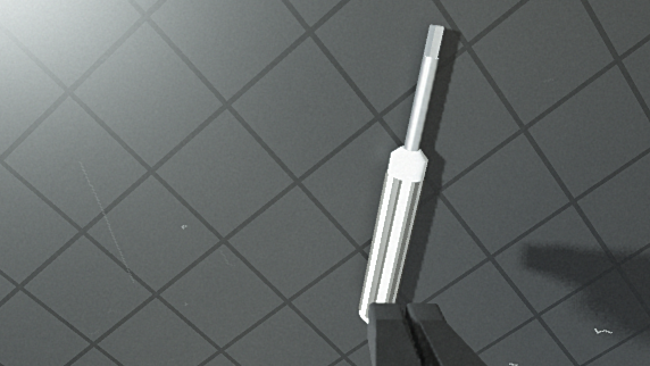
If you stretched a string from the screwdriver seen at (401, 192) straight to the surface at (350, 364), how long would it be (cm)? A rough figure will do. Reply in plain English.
Around 9 cm, point to point.
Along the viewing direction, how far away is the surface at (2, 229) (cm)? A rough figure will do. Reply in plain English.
18 cm from the camera.
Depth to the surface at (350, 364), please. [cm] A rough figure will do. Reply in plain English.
Looks like 21 cm.
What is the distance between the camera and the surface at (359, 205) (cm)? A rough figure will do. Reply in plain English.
About 18 cm.
